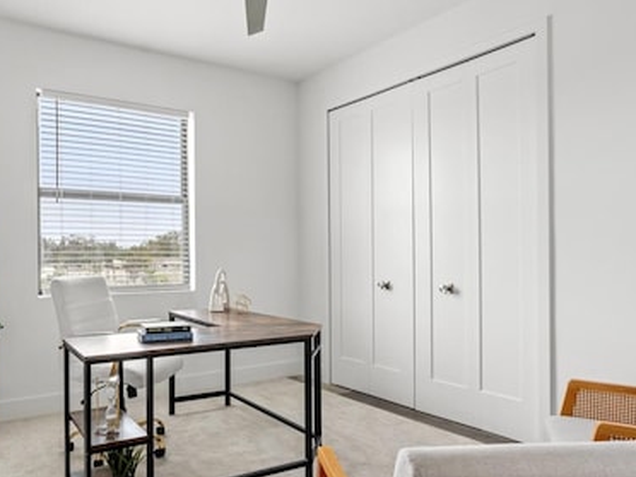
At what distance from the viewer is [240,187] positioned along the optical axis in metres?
4.78

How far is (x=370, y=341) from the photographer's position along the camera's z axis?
4.47 m

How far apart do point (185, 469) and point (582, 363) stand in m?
2.30

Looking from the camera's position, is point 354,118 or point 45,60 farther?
point 354,118

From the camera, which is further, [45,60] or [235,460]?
[45,60]

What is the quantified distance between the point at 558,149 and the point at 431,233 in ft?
3.31

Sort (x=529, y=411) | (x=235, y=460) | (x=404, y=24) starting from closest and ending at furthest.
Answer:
(x=235, y=460)
(x=529, y=411)
(x=404, y=24)

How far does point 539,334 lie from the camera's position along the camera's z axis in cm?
338

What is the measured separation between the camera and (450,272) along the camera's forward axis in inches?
153

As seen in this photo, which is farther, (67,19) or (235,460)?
(67,19)

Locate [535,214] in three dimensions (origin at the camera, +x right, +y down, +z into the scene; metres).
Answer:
(1.28, -0.14, 3.41)

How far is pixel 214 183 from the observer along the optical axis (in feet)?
15.1

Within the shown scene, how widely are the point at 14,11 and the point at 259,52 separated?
1916 mm

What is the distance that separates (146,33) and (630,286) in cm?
354

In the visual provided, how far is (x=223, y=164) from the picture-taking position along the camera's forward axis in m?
4.67

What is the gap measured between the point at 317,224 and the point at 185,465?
275 centimetres

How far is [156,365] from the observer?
2.93 m

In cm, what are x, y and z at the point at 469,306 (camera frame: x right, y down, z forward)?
(100, 47, 377)

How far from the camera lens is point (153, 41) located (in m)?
4.02

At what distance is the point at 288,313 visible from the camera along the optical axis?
16.7 ft

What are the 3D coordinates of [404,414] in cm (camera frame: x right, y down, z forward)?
(60, 129, 392)

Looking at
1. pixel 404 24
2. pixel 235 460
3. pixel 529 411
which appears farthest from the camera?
pixel 404 24

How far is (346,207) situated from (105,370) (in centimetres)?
256
